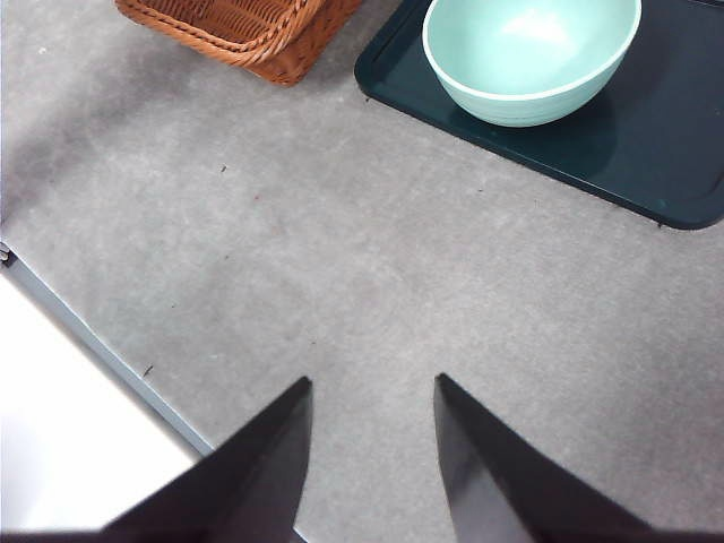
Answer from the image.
(1) Camera-to-spot at (14, 302) range? Write numbers in words.
Solution: Four hundred four millimetres.
(2) How far is the spot at (136, 215) from where the picture was taken? Write numbers in words.
Solution: Four hundred millimetres.
(3) Depth of the spot at (161, 326) from the viewer? Write numbers in words.
Solution: Three hundred fifty-three millimetres.
(4) What's the straight distance from the spot at (161, 326) over to the spot at (136, 215)? Write numbers in words.
Solution: One hundred two millimetres.
(5) what depth is the spot at (582, 446) at
Write numbers in words.
Solution: Two hundred fifty-five millimetres.
(6) What is the distance between the camera and the spot at (707, 501)? Write numbers in words.
Solution: Two hundred thirty-two millimetres.
